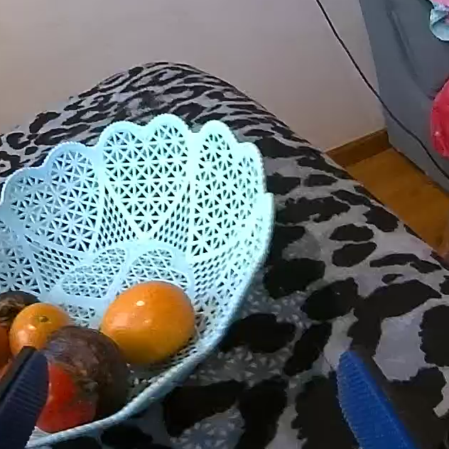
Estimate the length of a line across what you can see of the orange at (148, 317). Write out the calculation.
True span ~ 3.6 cm
Opposite edges: (124, 291), (177, 350)
Apparent span = sqrt((177 - 124)**2 + (350 - 291)**2) = 79 px
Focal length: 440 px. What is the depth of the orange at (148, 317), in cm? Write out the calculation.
Depth = focal length * true span / apparent span = 440 * 3.6 / 79 = 20.1 cm
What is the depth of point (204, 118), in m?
0.382
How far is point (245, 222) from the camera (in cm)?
21.6
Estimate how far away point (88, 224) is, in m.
0.297
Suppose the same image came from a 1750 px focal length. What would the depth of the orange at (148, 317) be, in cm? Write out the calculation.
Depth = focal length * true span / apparent span = 1750 * 3.6 / 79 = 79.7 cm
